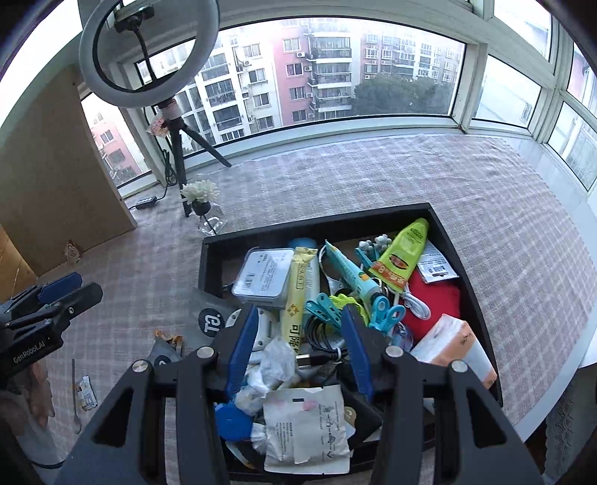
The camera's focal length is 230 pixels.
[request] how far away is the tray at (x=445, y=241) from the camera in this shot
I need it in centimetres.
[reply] Depth: 27.6 centimetres.
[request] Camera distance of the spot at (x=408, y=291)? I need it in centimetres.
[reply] 23.6 centimetres or so.
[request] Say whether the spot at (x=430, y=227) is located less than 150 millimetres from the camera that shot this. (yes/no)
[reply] no
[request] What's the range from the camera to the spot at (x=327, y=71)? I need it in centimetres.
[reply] It's roughly 40.5 centimetres from the lens.
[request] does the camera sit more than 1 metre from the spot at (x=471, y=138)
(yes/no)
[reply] no
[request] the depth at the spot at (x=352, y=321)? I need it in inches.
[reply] Approximately 3.8 inches.
